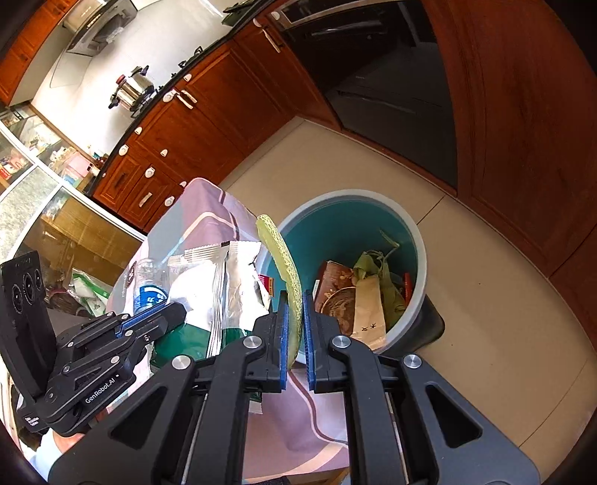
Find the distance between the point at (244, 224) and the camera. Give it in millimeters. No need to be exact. roughly 520 mm
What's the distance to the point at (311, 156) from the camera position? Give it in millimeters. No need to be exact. roughly 1131 mm
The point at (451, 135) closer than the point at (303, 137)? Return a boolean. true
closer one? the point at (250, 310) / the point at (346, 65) the point at (250, 310)
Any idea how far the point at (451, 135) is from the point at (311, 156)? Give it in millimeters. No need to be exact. roughly 813 mm
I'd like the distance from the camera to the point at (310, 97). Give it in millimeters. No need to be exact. roughly 888 mm
